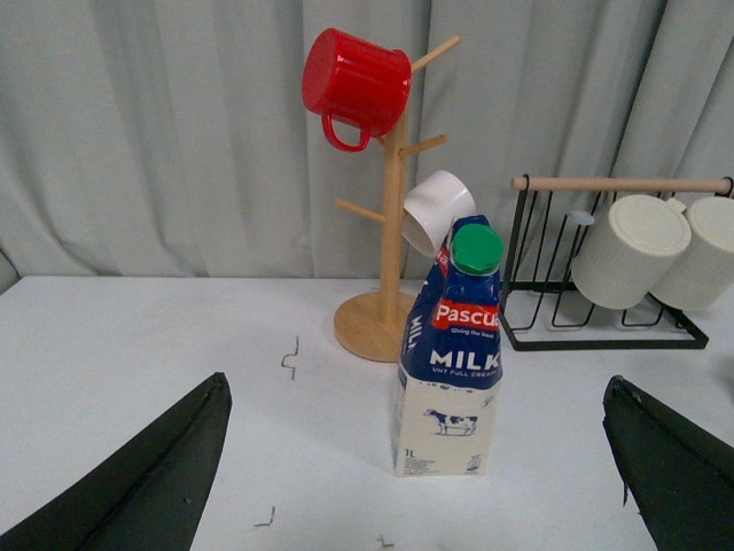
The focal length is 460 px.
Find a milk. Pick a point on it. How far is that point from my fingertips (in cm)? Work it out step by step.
Where the fingertips would meet: pixel (407, 379), depth ≈ 10.2 cm
Milk: pixel (450, 367), depth ≈ 29.8 cm
Forward = object depth - fingertip depth = 29.8 - 10.2 = 19.6 cm
Right of the fingertips ≈ 4.5 cm
Down from the fingertips ≈ 3.4 cm
Distance = √(forward² + right² + down²) = √(19.6² + 4.5² + 3.4²) = 20.4 cm
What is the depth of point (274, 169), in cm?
53.3
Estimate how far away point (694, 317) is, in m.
0.574
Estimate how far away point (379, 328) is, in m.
0.525
